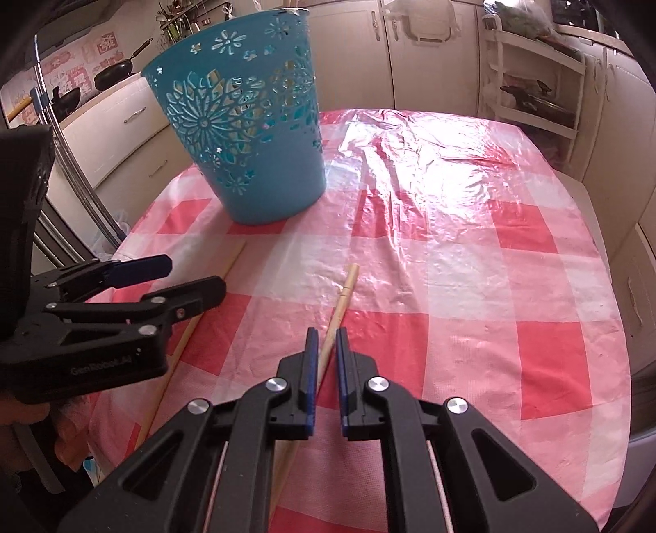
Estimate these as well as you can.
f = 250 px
How far back is the point at (348, 166) relative to the point at (352, 243), as seen by the camera, in millimetres? 63mm.
How far back is the point at (431, 126) relative to the shorter chopstick near (338, 312), as seen by the camera, in millimetres? 130mm.
How far back is the point at (282, 291) relative to the point at (214, 370), as seen by the camera, in millimetres? 28mm.
Given 200mm, is the point at (197, 283) nearer the camera than that? Yes.
Quick one: depth of the point at (533, 256), in millimetres? 134mm.
In the actual world, the shorter chopstick near (338, 312) is how far from the point at (533, 256), in millimetres? 144mm.
